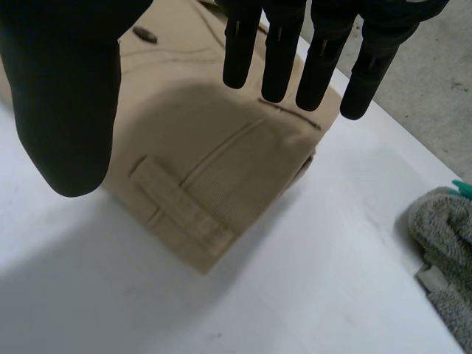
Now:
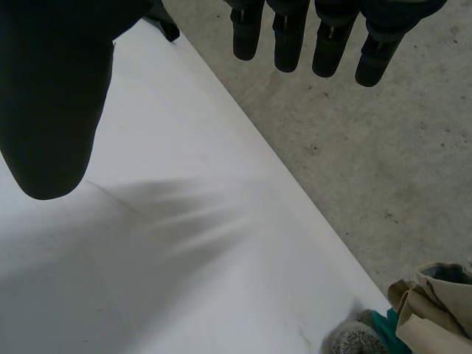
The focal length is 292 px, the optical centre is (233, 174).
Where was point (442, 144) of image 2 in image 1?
out of view
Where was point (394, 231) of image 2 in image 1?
[464, 102]
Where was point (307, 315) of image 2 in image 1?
[373, 201]
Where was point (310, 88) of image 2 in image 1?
out of view
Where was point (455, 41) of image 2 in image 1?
out of view
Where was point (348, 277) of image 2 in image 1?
[412, 160]
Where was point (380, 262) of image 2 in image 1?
[449, 139]
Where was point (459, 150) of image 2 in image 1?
out of view
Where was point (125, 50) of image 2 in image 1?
out of view
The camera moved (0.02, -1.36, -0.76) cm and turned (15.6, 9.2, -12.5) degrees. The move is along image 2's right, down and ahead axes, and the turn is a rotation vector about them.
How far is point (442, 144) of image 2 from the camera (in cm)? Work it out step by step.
Match in image 1: out of view, so can't triangulate
Depth: about 53.6 cm
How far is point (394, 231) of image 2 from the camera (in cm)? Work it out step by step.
Match in image 1: (464, 102)
Lens distortion: small
Without the rotation = (464, 102) rotated by (-15.6, -9.2, 12.5) degrees = (395, 227)
Disparity in y = 227 - 231 = -4 px, too small to triangulate
Depth: about 57.6 cm
